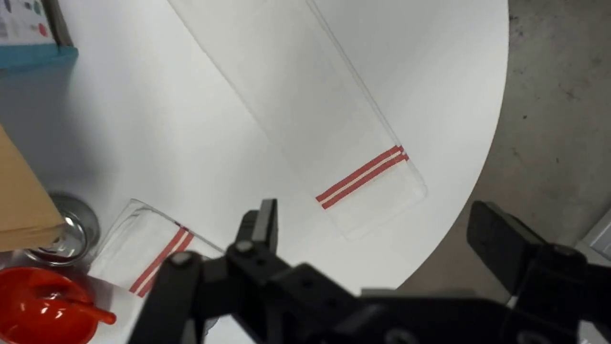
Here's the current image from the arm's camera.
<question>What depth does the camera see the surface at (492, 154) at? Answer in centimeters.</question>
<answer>Estimated at 139.0 cm.</answer>
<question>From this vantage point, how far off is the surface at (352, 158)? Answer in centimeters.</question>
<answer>Its depth is about 49.1 cm.</answer>
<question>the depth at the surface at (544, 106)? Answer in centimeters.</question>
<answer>Estimated at 134.6 cm.</answer>
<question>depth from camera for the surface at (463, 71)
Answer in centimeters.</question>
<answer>Looks like 45.5 cm.</answer>
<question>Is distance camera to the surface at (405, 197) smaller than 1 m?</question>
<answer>yes</answer>
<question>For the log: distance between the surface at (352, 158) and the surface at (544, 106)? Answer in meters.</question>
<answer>roughly 1.229 m</answer>
